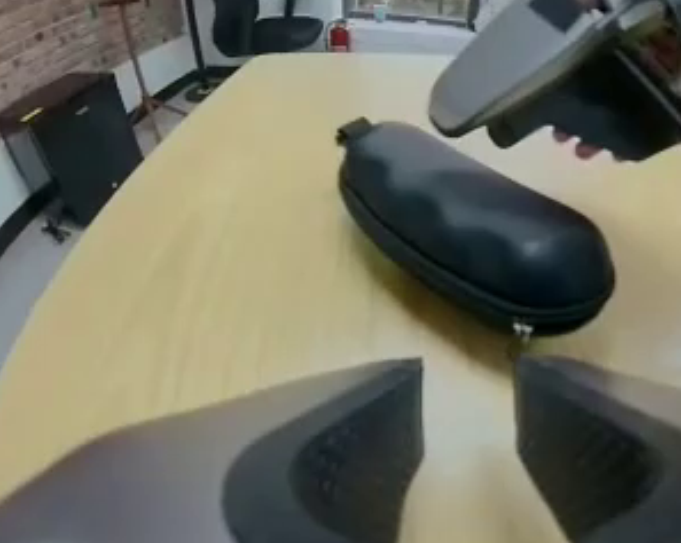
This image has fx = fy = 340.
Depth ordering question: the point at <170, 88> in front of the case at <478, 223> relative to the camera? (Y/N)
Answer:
N.
